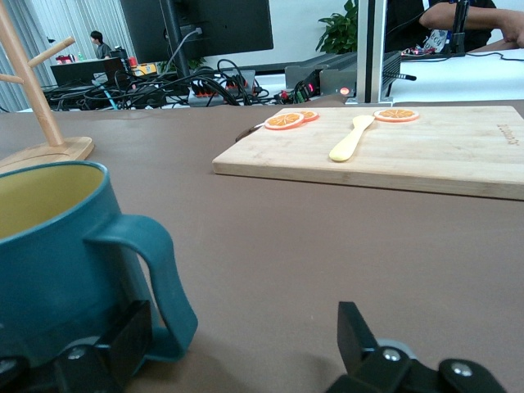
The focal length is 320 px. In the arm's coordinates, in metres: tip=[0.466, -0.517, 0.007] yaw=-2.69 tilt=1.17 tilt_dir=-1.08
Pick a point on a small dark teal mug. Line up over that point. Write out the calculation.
Small dark teal mug: pixel (71, 274)
Going straight down, the gripper lands at: (248, 340)
Offset right in the image: about -0.056 m
Offset up in the image: about -0.024 m, after correcting for the viewing angle (in raw pixels, the point is above the landing spot)
Image right, in the arm's axes = (cos(yaw), sin(yaw)) = (cos(-2.69), sin(-2.69)) = (-0.900, -0.436)
Image up, in the arm's axes = (-sin(yaw), cos(yaw)) = (0.436, -0.900)
Move = offset right * image right + offset up * image up = -0.056 * (-0.900, -0.436) + (-0.024) * (0.436, -0.900) = (0.040, 0.046) m
Target = tip + move = (0.466, -0.517) + (0.040, 0.046) = (0.506, -0.471) m
Length of the move = sqrt(0.040^2 + 0.046^2) = 0.061 m
Already lined up (within 0.02 m)? 0.061 >= 0.02, so no
